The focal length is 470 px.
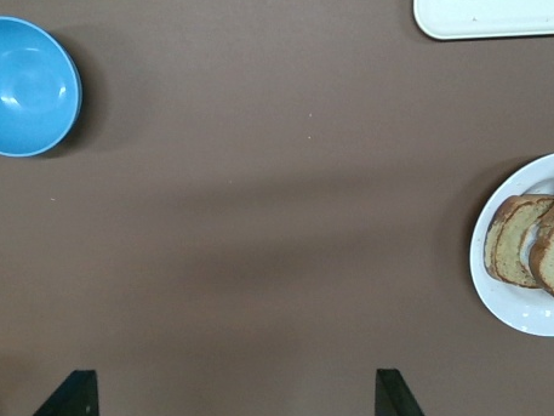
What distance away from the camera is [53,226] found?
543 mm

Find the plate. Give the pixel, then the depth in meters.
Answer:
(536, 312), 0.566 meters

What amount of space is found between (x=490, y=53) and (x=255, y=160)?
0.281 meters

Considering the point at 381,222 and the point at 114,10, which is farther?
the point at 381,222

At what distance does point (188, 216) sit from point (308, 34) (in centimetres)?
24.2

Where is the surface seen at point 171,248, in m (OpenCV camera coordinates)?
(-0.125, 0.047, 0.553)

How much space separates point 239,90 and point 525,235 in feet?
1.170

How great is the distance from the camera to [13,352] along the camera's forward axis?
0.583 metres

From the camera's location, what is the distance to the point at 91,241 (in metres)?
0.549

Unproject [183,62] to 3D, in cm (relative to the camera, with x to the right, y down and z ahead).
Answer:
(-10.1, -15.7, 50.1)

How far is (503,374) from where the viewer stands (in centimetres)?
60.6

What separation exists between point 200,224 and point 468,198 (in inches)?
12.32

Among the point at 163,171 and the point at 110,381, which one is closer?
the point at 163,171

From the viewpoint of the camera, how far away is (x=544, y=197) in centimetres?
52.5

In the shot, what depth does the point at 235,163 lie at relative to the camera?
530 millimetres

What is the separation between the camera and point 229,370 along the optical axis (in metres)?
0.595

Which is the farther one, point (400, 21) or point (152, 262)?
point (152, 262)

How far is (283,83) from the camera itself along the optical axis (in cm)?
50.9
